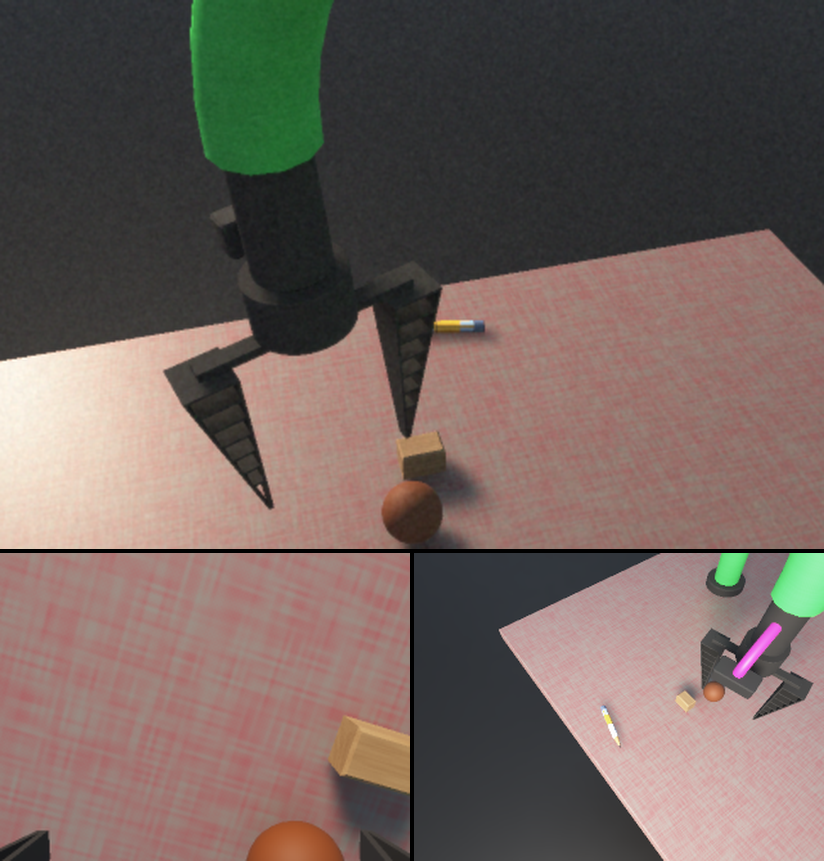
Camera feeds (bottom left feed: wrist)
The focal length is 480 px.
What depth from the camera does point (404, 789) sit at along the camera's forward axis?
0.175 meters

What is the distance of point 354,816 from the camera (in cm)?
20.1

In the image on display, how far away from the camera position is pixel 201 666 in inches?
7.50

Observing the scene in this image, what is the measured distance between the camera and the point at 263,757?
197 mm

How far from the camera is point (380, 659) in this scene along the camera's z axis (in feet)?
0.619

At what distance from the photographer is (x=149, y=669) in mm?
191

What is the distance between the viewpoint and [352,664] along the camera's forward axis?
0.621 feet

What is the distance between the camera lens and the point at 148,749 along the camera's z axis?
0.647 feet
